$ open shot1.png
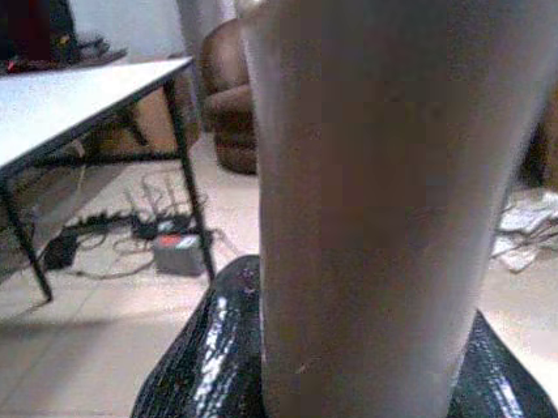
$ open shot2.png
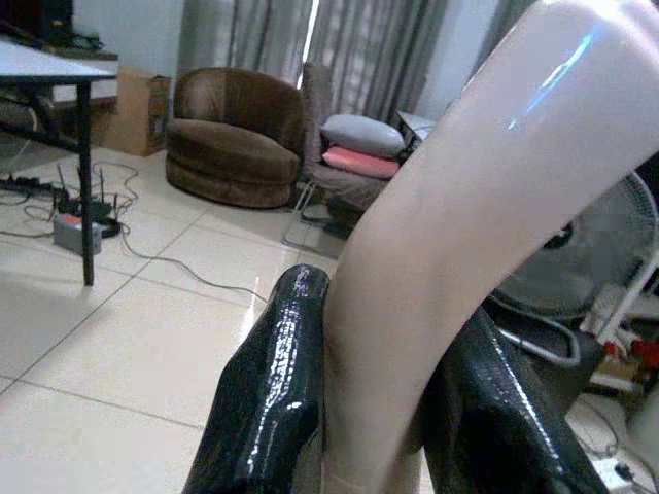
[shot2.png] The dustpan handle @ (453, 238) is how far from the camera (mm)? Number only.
58
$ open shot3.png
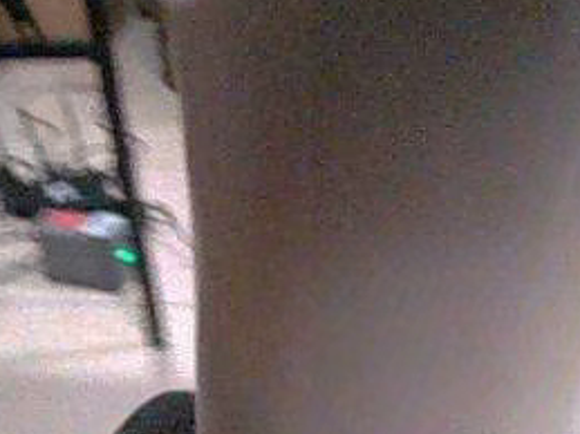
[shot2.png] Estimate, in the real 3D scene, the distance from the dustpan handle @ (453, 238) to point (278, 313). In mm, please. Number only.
31
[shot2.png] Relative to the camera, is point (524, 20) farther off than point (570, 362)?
No.
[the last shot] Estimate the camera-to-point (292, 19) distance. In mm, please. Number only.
50
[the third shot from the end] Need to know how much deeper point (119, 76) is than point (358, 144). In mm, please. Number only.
1015
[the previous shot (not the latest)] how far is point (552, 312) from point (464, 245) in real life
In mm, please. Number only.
1102
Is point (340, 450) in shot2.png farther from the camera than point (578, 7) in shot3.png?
Yes.
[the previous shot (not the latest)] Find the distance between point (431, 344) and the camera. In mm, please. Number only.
61
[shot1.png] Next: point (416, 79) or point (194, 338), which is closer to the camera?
point (416, 79)
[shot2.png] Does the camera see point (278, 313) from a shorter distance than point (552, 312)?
Yes.
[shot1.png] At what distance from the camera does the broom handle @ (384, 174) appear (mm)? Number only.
48
